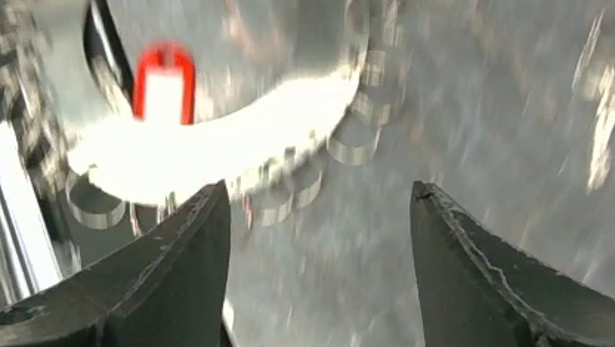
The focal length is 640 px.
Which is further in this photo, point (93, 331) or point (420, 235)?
point (420, 235)

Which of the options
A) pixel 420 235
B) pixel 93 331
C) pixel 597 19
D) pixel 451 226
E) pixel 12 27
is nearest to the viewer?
pixel 93 331

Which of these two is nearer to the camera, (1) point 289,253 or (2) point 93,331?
(2) point 93,331

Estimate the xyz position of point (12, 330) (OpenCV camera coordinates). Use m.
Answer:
(-0.031, 0.016, 0.070)

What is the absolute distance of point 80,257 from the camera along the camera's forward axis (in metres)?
0.249

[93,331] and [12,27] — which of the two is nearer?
[93,331]

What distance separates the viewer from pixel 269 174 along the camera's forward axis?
24.3 cm

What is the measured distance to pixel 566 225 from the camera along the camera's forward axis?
0.230 metres

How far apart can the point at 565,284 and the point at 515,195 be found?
0.493ft

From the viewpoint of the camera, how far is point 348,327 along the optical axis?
0.237 m

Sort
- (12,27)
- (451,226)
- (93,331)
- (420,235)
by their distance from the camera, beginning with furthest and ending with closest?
(12,27) → (420,235) → (451,226) → (93,331)

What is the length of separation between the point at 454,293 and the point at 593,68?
0.167 meters

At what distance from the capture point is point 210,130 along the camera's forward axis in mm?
245

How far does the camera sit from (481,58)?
237 millimetres

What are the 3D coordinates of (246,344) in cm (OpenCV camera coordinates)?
(-2.2, 6.2, 24.1)

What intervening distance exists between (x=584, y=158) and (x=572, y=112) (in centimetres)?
1.7

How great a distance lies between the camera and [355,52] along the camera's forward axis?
24.3cm

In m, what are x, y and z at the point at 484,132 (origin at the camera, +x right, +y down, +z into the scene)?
(0.066, -0.016, 0.235)

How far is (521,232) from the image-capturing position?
0.761 ft

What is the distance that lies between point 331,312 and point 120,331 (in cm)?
17.2

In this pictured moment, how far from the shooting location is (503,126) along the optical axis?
0.235 m

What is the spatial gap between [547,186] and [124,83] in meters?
0.166

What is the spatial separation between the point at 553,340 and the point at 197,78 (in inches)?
8.11
